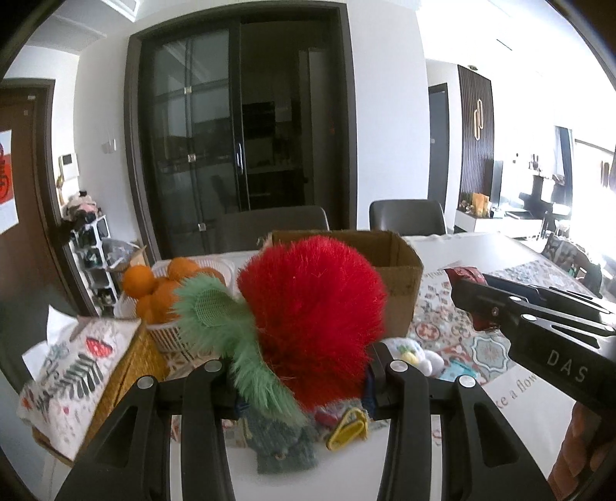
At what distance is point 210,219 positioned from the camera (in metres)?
1.567

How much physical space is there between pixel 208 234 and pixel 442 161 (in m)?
2.937

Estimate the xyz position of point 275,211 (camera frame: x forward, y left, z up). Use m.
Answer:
(0.738, 0.093, 0.161)

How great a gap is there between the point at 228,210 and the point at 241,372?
5.325ft

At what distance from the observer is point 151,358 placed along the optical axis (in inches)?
11.08

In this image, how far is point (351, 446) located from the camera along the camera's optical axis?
217 mm

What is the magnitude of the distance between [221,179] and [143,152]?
0.656 metres

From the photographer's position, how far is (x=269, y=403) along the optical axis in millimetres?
66

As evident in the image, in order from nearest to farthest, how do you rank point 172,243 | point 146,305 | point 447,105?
point 146,305 → point 172,243 → point 447,105

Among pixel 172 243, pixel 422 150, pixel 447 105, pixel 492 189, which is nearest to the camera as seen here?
pixel 422 150

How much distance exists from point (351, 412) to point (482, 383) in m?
0.224

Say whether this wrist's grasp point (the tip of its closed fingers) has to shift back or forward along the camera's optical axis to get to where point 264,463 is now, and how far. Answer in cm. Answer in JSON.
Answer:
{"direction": "forward", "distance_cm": 5.5}

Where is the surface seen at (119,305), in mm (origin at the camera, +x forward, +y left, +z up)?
(356, 368, -86)

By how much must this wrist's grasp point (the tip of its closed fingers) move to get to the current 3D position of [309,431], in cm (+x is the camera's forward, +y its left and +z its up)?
(8.5, -0.5, -15.5)

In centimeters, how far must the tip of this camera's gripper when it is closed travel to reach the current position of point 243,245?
64.1

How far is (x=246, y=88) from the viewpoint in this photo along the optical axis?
1273mm

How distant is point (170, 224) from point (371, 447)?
1776 millimetres

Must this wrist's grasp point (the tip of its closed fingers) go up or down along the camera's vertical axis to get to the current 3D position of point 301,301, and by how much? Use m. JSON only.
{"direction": "up", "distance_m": 0.022}

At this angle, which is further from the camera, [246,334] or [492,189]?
[492,189]

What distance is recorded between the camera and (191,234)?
1592mm

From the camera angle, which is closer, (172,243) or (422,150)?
(422,150)

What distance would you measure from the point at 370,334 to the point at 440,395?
36mm

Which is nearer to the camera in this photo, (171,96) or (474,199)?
(171,96)

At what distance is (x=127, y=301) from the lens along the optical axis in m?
0.388

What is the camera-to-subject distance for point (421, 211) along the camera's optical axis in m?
0.859

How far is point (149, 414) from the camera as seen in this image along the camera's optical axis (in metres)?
0.048

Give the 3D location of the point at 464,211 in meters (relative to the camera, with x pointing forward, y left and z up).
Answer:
(2.326, -1.912, 0.603)
